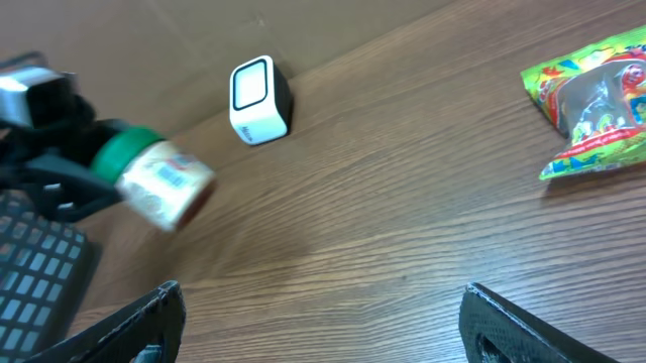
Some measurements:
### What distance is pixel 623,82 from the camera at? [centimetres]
26.8 centimetres.

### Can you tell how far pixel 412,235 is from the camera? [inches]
14.0 inches.

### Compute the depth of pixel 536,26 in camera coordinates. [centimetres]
42.7 centimetres.

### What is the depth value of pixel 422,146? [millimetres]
412 millimetres.

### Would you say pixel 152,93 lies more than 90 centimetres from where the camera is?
No.

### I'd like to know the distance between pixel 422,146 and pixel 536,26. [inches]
8.8 inches.

